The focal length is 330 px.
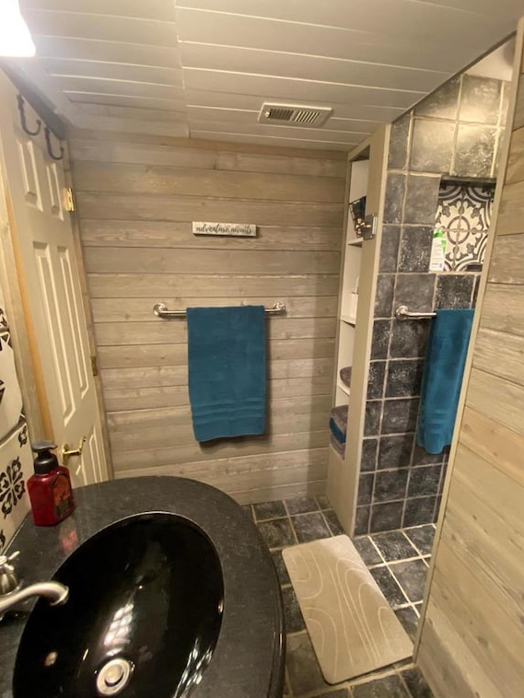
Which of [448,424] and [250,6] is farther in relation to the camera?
[448,424]

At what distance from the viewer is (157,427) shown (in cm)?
182

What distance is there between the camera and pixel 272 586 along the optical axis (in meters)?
0.67

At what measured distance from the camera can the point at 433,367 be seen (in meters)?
1.51

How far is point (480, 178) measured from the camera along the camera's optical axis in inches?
54.7

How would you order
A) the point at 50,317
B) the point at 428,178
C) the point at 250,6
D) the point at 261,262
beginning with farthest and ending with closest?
the point at 261,262 → the point at 428,178 → the point at 50,317 → the point at 250,6

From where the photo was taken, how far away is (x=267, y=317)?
175cm

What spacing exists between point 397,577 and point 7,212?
6.87 feet

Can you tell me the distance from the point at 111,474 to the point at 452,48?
222cm

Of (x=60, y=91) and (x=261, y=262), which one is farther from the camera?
(x=261, y=262)

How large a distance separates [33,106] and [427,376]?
6.05 feet

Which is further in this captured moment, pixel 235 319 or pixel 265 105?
pixel 235 319

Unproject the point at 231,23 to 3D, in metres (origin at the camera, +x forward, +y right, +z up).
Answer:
(0.81, -0.07, 0.79)

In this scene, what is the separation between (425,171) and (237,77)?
2.72 ft

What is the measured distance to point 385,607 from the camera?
145 cm

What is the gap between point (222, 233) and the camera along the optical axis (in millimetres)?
1581

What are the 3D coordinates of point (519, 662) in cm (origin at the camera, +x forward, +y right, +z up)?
(78, 64, -78)

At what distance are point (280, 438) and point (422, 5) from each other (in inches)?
71.3

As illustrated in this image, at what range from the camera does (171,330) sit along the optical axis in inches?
66.4

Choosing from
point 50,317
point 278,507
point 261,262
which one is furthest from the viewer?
point 278,507

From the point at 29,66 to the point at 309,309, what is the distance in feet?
4.48

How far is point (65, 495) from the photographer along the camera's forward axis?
847mm

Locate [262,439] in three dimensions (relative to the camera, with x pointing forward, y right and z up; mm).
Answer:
(1948, 8, -544)
